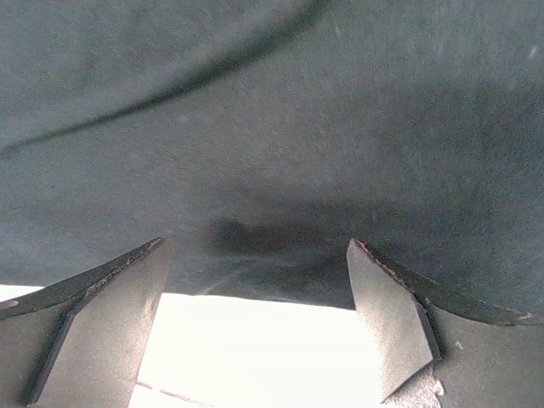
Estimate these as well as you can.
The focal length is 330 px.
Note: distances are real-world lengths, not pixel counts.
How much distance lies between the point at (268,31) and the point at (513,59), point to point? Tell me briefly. About 95 mm.
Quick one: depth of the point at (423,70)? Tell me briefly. It's about 129 mm away.
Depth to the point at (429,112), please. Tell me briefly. Its depth is about 135 mm.
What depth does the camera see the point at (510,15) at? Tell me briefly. Depth: 114 mm.
